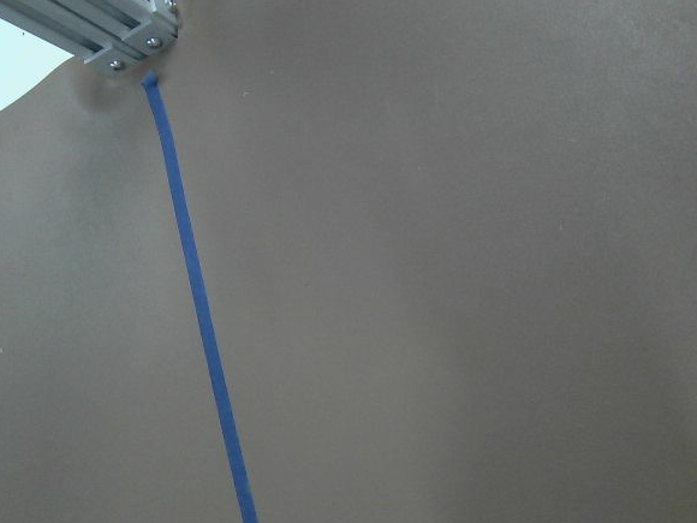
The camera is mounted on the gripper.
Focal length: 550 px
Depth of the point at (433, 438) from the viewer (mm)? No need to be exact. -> 285
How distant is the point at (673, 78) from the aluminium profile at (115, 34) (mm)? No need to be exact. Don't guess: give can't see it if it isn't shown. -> 317
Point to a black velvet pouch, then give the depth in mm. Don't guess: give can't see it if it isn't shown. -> can't see it
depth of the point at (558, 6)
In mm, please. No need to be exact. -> 277
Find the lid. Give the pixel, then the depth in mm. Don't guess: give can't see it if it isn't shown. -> can't see it
